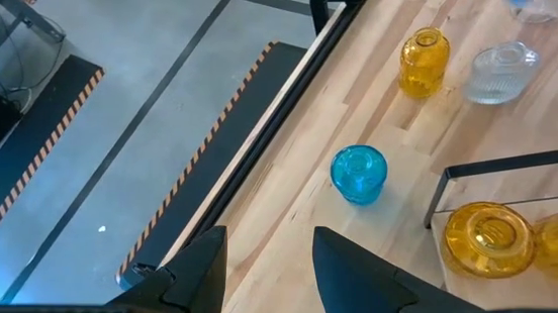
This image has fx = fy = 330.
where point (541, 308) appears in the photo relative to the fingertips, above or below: below
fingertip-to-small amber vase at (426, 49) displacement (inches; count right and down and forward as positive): (+9.0, -3.0, +14.5)
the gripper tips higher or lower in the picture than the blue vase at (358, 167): lower
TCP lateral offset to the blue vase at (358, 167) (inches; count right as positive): +5.1
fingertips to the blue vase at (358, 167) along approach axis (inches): 11.5
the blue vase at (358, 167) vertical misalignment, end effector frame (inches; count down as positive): +2.5
